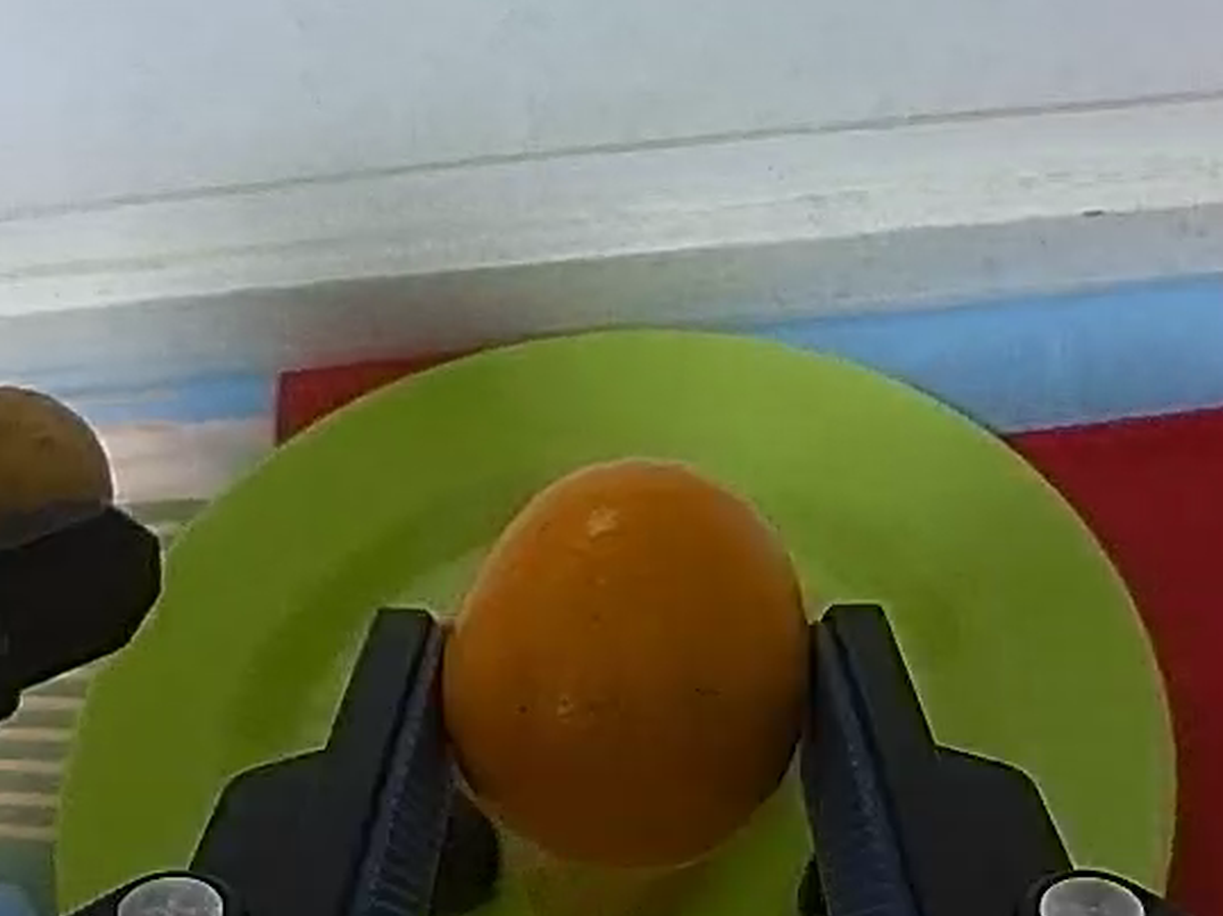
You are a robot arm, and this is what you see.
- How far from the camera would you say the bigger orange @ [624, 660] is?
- 106 mm
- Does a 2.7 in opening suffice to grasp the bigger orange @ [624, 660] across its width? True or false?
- true
